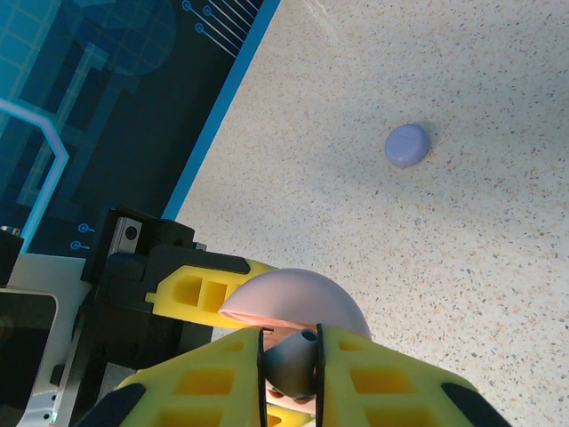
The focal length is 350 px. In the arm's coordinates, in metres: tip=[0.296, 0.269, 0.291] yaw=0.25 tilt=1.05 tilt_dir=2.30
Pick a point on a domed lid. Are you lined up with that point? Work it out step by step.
Domed lid: at (298, 298)
Going straight down, the gripper lands at: (290, 346)
Error right in the image ≈ -0.008 m, after correcting for the viewing angle (in raw pixels, the point is right of the landing spot)
Error up in the image ≈ 0.017 m
Image right, in the arm's axes = (cos(yaw), sin(yaw)) = (cos(0.25), sin(0.25)) = (0.969, 0.247)
Image up, in the arm's axes = (-sin(yaw), cos(yaw)) = (-0.247, 0.969)
Move = error right × image right + error up × image up = -0.008 × (0.969, 0.247) + 0.017 × (-0.247, 0.969) = (-0.012, 0.014) m
Target = tip + move = (0.296, 0.269) + (-0.012, 0.014) = (0.284, 0.283) m
Length of the move = √((-0.012)² + 0.014²) = 0.018 m
Lined up (within 0.02 m)? 0.018 < 0.02, so yes
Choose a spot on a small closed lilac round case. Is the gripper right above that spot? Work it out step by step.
Small closed lilac round case: at (407, 144)
Going straight down, the gripper lands at: (290, 346)
Error right in the image ≈ -0.035 m, after correcting for the viewing angle (in raw pixels, the point is right of the landing spot)
Error up in the image ≈ 0.225 m
Image right, in the arm's axes = (cos(yaw), sin(yaw)) = (cos(0.25), sin(0.25)) = (0.969, 0.247)
Image up, in the arm's axes = (-sin(yaw), cos(yaw)) = (-0.247, 0.969)
Move = error right × image right + error up × image up = -0.035 × (0.969, 0.247) + 0.225 × (-0.247, 0.969) = (-0.089, 0.209) m
Target = tip + move = (0.296, 0.269) + (-0.089, 0.209) = (0.207, 0.478) m
Length of the move = √((-0.089)² + 0.209²) = 0.227 m
Lined up (within 0.02 m)? 0.227 ≥ 0.02, so no
